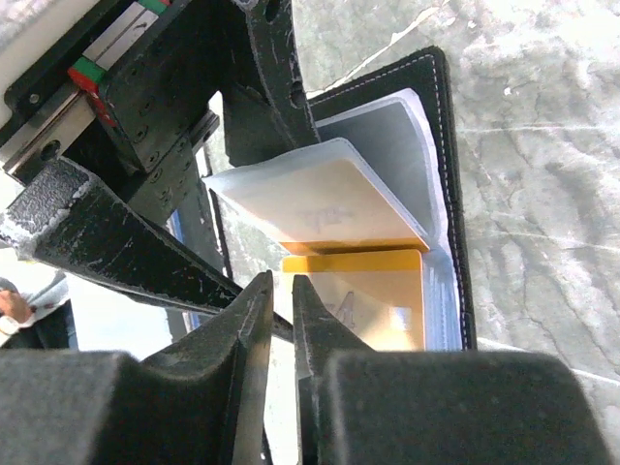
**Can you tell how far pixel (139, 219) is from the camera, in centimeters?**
Estimated at 10.7 cm.

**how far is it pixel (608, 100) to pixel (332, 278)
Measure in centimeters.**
It's about 11.7 cm.

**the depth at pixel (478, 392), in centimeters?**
About 3.2 cm.

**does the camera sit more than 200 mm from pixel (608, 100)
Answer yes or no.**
No.

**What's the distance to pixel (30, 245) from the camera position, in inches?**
Depth: 3.2 in.

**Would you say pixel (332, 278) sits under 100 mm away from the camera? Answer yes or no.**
No.

